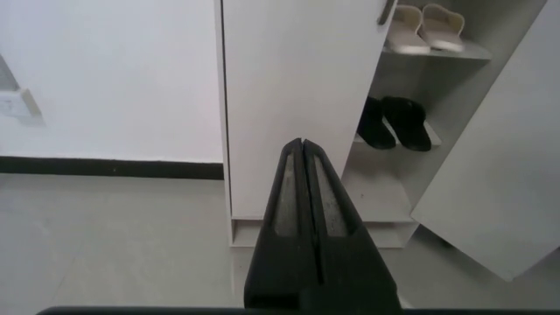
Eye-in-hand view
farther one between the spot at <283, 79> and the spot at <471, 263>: the spot at <471, 263>
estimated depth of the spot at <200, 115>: 911 mm
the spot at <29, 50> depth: 764 mm
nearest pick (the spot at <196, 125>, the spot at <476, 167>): the spot at <476, 167>
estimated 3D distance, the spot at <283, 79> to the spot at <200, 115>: 466 mm
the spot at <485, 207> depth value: 683 mm
